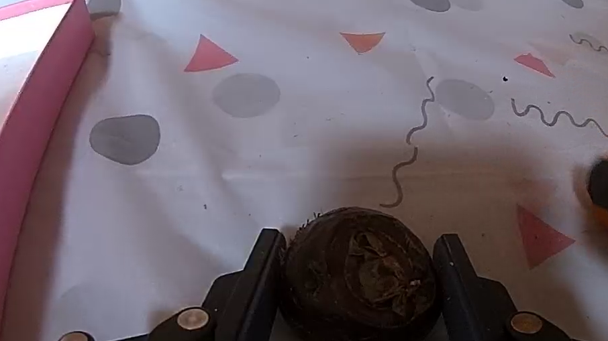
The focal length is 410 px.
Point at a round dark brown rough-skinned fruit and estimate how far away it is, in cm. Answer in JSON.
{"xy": [359, 291], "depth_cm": 9.8}
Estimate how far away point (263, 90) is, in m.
0.178
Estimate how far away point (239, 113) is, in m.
0.166
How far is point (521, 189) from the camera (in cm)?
15.5
